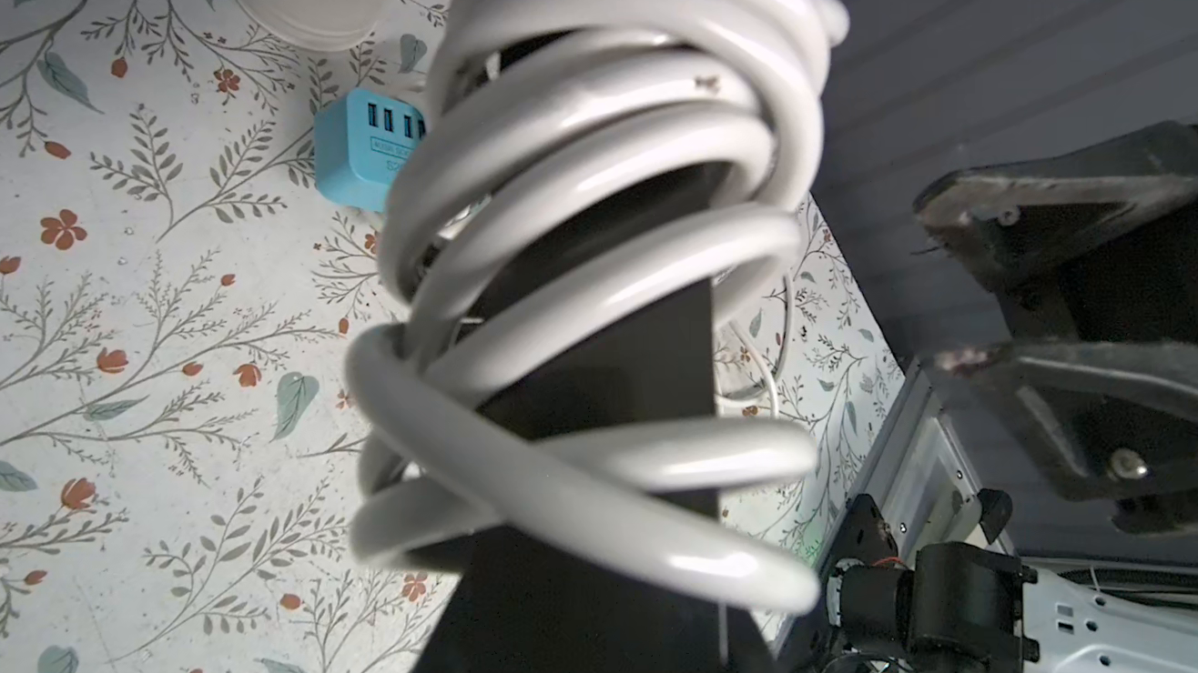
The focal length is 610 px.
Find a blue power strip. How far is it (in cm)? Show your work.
Pixel: (369, 128)
Opposite edges: (330, 198), (385, 97)
Apparent size = sqrt((385 - 330)^2 + (198 - 97)^2) = 115 px
Real size ≈ 5.6 cm
Distance from the camera = focal length * real size / apparent size = 610 * 5.6 / 115 = 29.7 cm
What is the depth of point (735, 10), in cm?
7.6
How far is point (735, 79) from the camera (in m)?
0.080
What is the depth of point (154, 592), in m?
0.266
